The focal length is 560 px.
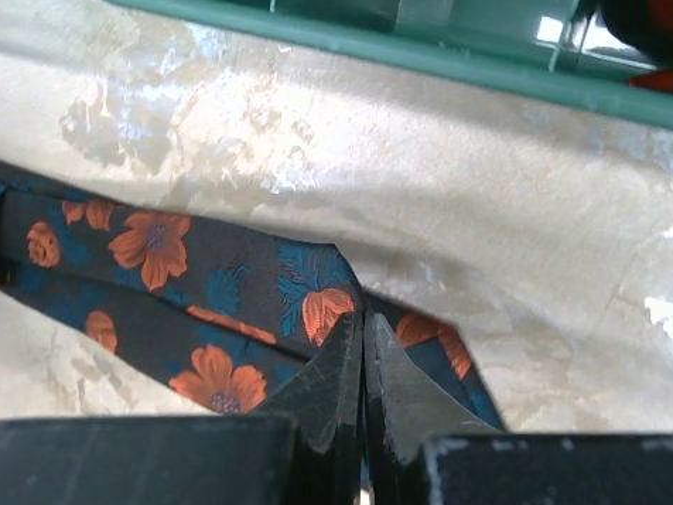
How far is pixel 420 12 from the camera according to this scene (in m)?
0.180

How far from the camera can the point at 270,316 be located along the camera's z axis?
20.7 centimetres

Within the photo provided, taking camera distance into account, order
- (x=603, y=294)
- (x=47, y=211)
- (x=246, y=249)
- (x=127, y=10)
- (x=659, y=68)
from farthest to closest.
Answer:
(x=47, y=211), (x=127, y=10), (x=246, y=249), (x=603, y=294), (x=659, y=68)

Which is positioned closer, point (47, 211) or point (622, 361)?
point (622, 361)

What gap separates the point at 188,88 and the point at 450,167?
0.110 metres

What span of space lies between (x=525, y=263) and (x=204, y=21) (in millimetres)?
124

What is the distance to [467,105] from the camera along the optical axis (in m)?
0.181

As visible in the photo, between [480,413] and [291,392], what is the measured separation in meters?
0.125

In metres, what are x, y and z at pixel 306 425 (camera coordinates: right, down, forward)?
(-0.004, 0.023, 0.076)

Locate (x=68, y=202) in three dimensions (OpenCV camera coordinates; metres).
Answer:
(-0.117, -0.022, 0.249)

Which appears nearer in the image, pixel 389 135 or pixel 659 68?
pixel 659 68

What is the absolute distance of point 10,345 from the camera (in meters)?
0.304

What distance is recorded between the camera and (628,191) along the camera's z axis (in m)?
0.167

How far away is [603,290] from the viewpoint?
176 mm

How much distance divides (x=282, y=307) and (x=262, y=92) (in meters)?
0.081

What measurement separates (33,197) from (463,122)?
19.3 cm

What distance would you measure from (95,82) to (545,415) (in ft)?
0.739

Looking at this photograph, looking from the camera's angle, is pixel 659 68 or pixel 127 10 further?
pixel 127 10

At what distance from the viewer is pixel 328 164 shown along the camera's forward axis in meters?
0.206

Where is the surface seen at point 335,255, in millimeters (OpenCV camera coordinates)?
(0, 1, 187)

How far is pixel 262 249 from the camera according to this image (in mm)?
205

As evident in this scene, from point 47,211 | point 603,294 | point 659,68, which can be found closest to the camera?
point 659,68

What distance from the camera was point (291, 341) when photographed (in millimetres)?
205
